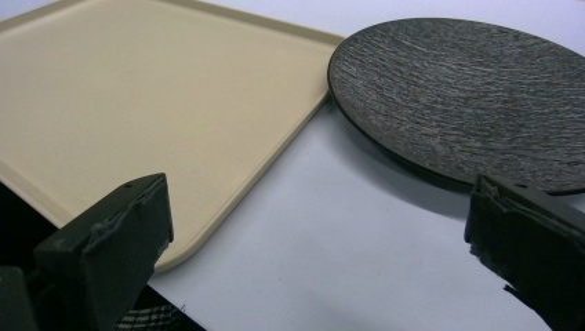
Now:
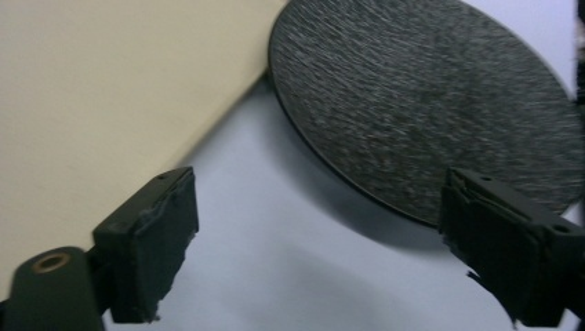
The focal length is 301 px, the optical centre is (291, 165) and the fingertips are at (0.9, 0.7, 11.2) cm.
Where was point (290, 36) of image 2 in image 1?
[344, 68]
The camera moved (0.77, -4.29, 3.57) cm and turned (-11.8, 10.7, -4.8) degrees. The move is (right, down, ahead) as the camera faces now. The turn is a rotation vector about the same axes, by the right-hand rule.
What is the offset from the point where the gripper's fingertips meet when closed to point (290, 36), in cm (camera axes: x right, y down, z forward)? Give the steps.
In image 1: (344, 68)
Lens distortion: small
With the camera's turn undone = (344, 68) rotated by (11.8, -10.7, 4.8) degrees = (301, -1)
Shift in y = -1 - 36 = -37 px
Pixels from centre = -1 - 165 = -166 px
Depth = (focal length * move down - pixels from centre * move ahead) / shift = (301 * (-4.29) - (-166) * 3.57) / (-37) = (-1291.29 - (-592.62)) / (-37) = -698.67 / (-37) = 18.9 cm
Right of the camera = (x - centre x) * depth / focal length = (290 - 291) * 18.9 / 301 = -0.1 cm
Down from the camera = (y - centre y) * depth / focal length = (36 - 165) * 18.9 / 301 = -8.1 cm
Offset = (right, down, depth) - fingertips = (-0.1, -8.1, 18.9) - (0.9, 0.7, 11.2) = (-1.0, -8.8, 7.7) cm
Would closing now pinch that exact spot? no
